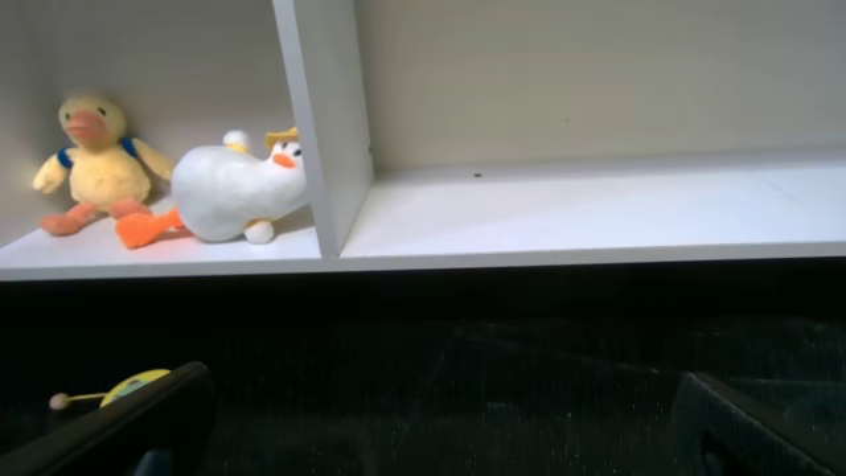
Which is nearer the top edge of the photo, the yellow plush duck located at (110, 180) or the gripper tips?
The yellow plush duck located at (110, 180) is nearer the top of the photo than the gripper tips.
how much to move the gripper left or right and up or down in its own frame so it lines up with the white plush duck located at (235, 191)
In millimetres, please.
To line the gripper up with the white plush duck located at (235, 191) in its own frame, it should move 146 mm to the left and 48 mm down.
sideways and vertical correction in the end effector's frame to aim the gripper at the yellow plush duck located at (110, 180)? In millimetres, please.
The in-plane displacement from the gripper axis to the yellow plush duck located at (110, 180) amounts to 301 mm to the left and 68 mm down.
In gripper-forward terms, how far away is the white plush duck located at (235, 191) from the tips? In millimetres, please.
The white plush duck located at (235, 191) is 232 mm ahead.
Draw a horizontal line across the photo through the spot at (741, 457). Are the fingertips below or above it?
The fingertips appear above the spot at (741, 457) in the photo.
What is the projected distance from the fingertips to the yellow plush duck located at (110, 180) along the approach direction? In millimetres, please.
Approximately 309 mm.
